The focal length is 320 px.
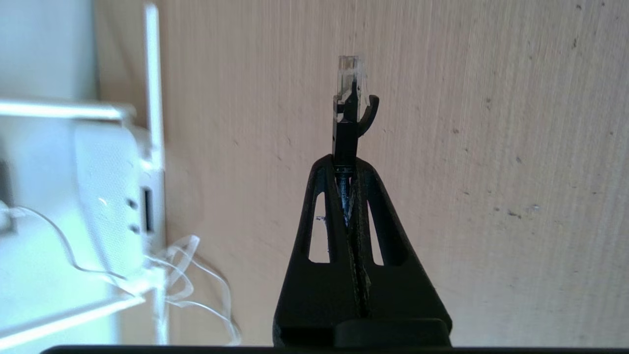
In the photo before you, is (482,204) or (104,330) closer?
(482,204)

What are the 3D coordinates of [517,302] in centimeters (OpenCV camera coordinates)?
(14.6, 8.8, 22.8)

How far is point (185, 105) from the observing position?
0.341 m

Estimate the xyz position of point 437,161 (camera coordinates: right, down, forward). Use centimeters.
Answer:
(9.1, -1.5, 23.7)

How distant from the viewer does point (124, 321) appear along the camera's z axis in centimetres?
47.6

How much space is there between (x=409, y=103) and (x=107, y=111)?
311 mm

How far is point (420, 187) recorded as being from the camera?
0.247m

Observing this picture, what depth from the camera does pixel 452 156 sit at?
0.231 meters

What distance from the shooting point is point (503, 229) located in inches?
8.81

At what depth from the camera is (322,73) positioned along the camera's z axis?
0.872 ft

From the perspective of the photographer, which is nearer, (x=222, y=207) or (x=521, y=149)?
(x=521, y=149)

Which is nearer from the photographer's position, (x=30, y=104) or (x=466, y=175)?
(x=466, y=175)

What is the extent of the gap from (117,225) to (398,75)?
354 mm

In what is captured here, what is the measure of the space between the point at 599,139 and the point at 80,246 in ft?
1.761

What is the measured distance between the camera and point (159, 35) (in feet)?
1.115

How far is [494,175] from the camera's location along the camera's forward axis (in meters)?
0.220

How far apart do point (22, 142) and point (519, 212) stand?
477mm
